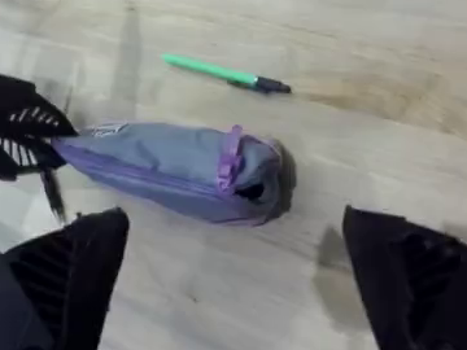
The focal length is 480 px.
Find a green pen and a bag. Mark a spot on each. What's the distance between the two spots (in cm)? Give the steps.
Green pen: at (243, 79), depth ≈ 45.3 cm
Bag: at (205, 171), depth ≈ 37.5 cm
Offset across the image ≈ 9.5 cm
Depth offset = 45.3 - 37.5 = 7.8 cm
Straight-line distance = sqrt(offset across the image^2 + depth offset^2) = sqrt(9.5^2 + 7.8^2) = 12.3 cm
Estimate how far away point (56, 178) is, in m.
0.54
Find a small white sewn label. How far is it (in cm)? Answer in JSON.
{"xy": [107, 128], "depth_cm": 44.9}
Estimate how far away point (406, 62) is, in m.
0.40
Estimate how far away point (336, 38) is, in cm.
42.8
